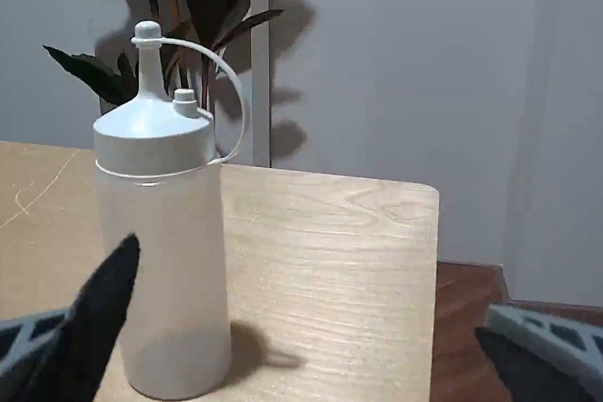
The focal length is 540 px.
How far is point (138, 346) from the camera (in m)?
0.225
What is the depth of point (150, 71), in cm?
20.1
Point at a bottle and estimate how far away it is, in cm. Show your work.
Pixel: (157, 165)
Endpoints: (98, 206), (223, 215)
Apparent size = √((223 - 98)² + (215 - 206)²) = 125 px
Real size ≈ 4.9 cm
Distance from the camera = focal length × real size / apparent size = 540 × 4.9 / 125 = 21.2 cm
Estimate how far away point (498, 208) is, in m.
1.712
